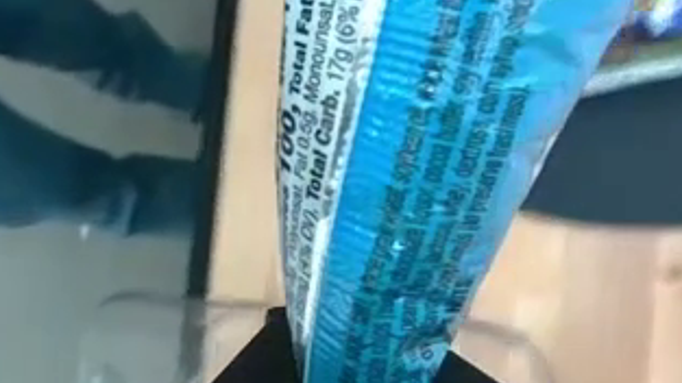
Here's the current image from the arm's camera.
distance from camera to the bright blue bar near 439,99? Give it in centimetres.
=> Approx. 6.1 centimetres.
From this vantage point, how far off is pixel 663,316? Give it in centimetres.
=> Approx. 37.8 centimetres.
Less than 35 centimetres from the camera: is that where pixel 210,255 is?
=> No.
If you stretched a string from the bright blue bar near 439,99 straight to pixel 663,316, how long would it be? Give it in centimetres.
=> Approx. 36.2 centimetres.
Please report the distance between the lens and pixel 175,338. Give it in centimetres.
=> Approx. 49.6 centimetres.
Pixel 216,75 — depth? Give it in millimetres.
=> Approx. 513 millimetres.
